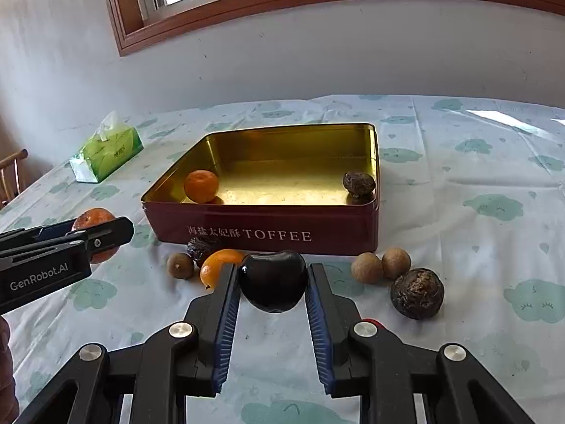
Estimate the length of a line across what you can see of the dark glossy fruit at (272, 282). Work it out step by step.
Physical size ≈ 2.3 cm
Edge pixels: (271, 254), (275, 313)
Apparent size = √((275 − 271)² + (313 − 254)²) = 59 px
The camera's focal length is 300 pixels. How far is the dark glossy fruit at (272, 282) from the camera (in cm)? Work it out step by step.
Depth = focal length × physical size / apparent size = 300 × 2.3 / 59 = 11.7 cm
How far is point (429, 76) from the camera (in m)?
0.613
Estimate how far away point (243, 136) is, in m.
0.413
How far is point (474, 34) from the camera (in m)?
0.506
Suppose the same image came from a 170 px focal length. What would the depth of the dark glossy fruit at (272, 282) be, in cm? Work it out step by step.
Depth = focal length × physical size / apparent size = 170 × 2.3 / 59 = 6.6 cm
